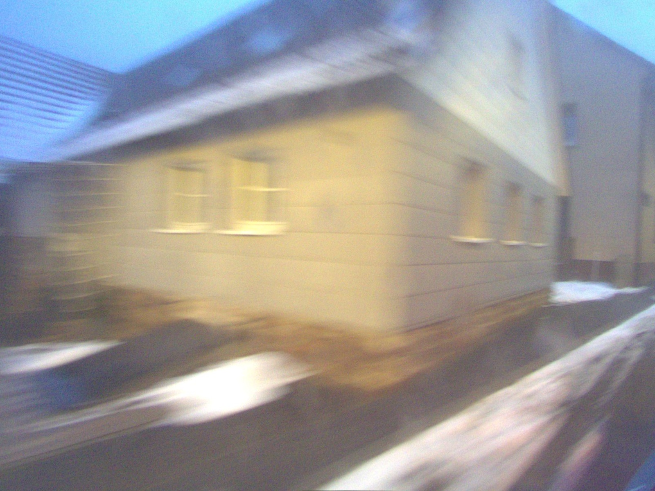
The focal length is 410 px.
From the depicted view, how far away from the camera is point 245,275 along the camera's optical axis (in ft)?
16.1

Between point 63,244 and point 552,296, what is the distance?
971cm

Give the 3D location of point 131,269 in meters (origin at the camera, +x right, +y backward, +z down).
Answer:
(-3.17, -6.78, 0.38)

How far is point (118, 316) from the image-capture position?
7.08 m

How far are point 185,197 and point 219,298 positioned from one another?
1.80m

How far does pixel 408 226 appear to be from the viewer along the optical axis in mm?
3678

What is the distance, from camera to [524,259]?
6938mm

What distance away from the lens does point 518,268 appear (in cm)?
662

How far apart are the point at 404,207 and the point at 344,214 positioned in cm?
62

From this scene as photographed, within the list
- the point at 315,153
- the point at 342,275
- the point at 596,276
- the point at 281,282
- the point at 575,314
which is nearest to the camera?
the point at 342,275

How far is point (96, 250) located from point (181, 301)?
233 centimetres

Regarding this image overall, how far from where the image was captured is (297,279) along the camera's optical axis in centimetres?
431

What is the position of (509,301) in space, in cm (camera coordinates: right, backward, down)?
(294, -643, 87)

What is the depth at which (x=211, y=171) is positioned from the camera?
536 centimetres

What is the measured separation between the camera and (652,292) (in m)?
10.9

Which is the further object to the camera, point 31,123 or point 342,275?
point 31,123

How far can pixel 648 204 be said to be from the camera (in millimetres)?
13296

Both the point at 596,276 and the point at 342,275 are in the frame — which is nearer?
the point at 342,275

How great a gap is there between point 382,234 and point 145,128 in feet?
13.5

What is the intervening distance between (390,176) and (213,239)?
2.67 meters

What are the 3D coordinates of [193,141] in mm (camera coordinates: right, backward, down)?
(-1831, -5653, -1368)

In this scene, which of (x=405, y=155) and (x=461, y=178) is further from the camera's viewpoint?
(x=461, y=178)

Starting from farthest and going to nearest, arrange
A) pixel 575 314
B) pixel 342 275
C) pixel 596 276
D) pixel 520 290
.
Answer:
pixel 596 276, pixel 575 314, pixel 520 290, pixel 342 275
